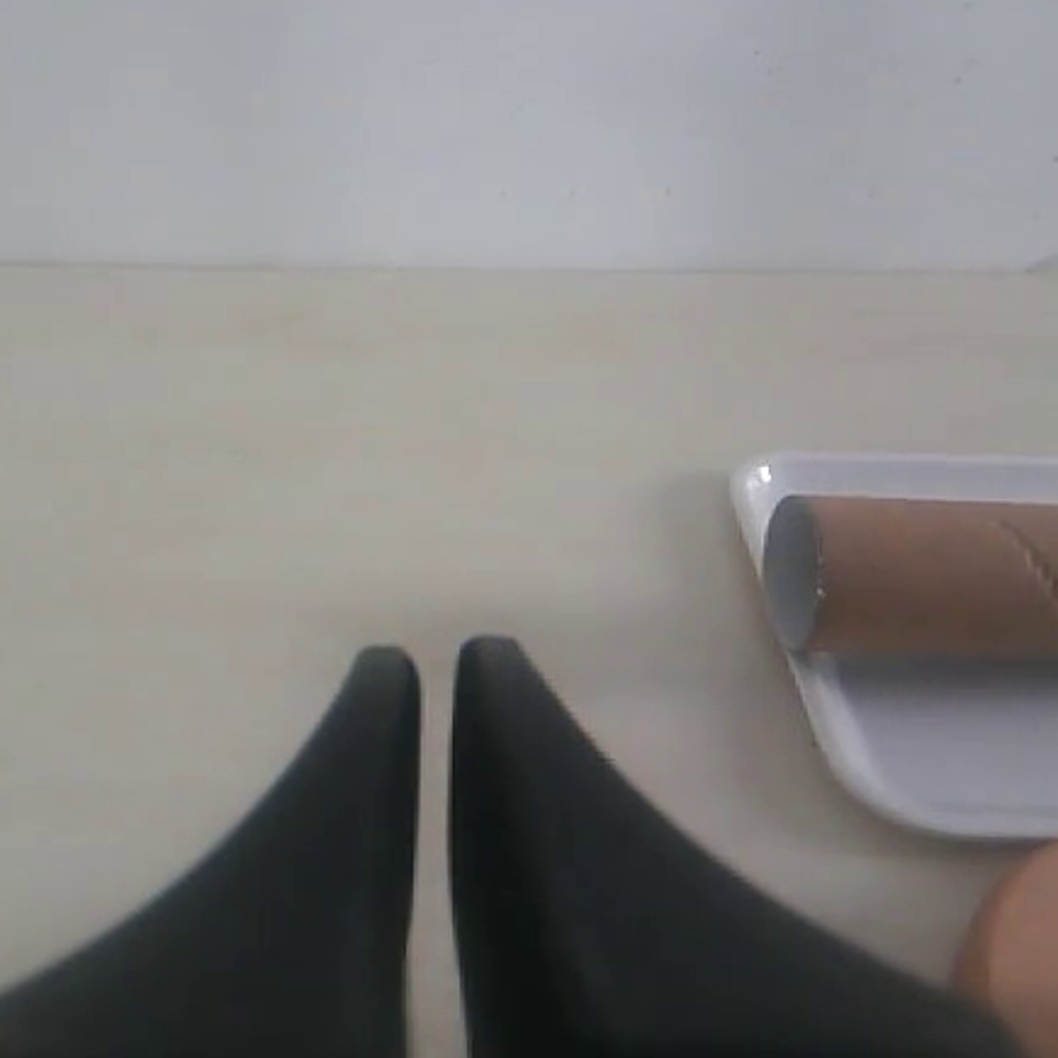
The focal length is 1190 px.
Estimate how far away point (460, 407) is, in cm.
55.1
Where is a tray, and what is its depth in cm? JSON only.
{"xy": [978, 750], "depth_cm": 37.4}
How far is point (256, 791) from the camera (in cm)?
35.5
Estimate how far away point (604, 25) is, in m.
0.61
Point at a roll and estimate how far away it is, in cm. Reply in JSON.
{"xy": [869, 577], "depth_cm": 37.5}
